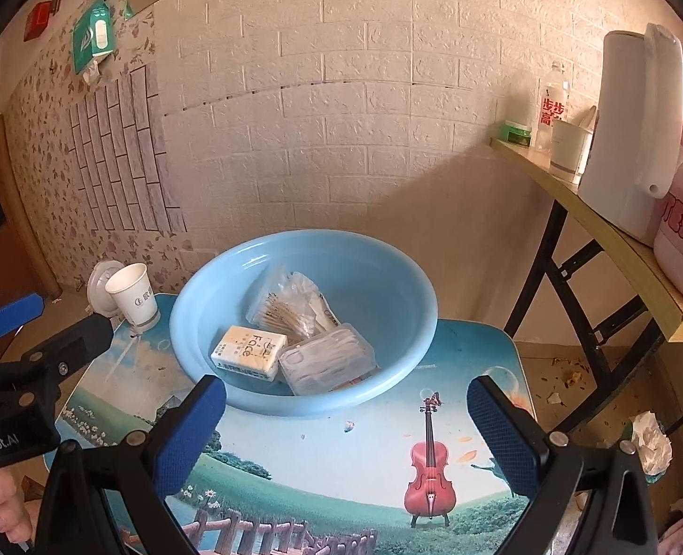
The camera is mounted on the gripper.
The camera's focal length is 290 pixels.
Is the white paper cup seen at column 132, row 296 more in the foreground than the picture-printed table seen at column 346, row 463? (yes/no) No
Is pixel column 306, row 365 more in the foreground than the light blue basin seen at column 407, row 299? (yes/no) Yes
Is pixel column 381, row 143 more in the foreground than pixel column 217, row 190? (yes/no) Yes
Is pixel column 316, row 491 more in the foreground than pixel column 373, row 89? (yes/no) Yes
